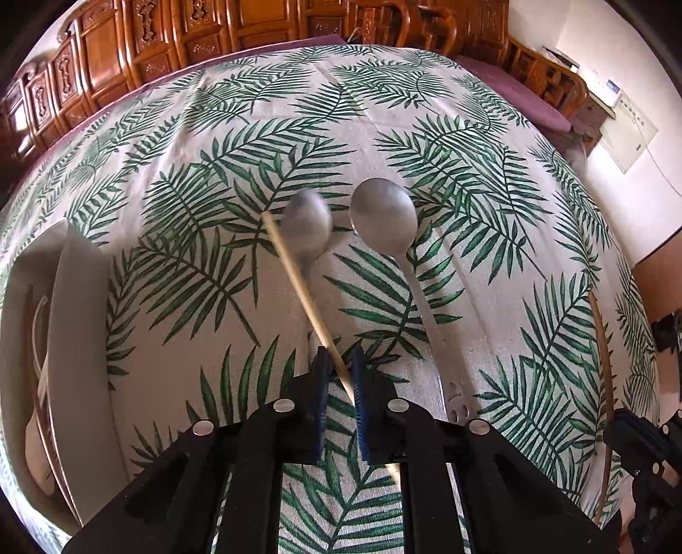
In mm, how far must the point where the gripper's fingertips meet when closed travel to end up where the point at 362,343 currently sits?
14

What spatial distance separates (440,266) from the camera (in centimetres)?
15.4

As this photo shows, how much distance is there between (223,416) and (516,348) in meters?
0.176

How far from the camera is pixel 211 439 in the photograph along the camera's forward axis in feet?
0.207

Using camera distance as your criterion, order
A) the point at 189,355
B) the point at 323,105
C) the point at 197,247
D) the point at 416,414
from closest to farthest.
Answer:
the point at 416,414
the point at 189,355
the point at 197,247
the point at 323,105

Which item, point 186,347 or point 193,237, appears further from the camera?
point 193,237

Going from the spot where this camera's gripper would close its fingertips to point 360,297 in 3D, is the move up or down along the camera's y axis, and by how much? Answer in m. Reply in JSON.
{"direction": "up", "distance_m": 0.031}

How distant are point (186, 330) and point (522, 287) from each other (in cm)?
22.0

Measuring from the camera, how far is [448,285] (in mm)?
150

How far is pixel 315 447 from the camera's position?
2.65 inches

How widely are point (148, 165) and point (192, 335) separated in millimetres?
194

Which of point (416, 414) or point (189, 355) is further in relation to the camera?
point (189, 355)

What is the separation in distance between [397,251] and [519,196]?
15.1 cm

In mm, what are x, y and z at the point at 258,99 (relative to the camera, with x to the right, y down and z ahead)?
(-94, -218, 231)

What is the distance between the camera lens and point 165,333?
0.130 meters

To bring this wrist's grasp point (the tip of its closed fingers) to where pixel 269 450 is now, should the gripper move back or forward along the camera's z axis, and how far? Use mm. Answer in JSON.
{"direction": "back", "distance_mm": 70}

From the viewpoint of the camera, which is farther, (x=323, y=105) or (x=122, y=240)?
(x=323, y=105)

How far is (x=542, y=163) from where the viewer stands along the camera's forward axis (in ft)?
0.730

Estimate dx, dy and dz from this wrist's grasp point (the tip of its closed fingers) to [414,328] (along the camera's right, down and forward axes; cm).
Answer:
(4.1, -1.4, 0.9)

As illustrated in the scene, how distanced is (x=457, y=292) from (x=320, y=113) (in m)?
0.211

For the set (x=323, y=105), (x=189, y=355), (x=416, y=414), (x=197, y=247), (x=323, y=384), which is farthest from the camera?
(x=323, y=105)

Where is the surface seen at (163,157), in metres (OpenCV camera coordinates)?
(-0.174, -0.131, 0.191)

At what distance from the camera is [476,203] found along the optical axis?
180 mm

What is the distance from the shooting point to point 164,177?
180 millimetres

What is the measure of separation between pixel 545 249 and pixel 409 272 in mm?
134

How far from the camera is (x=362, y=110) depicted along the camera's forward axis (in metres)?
0.224

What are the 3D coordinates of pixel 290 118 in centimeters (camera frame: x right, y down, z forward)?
(-4.8, -16.6, 21.1)
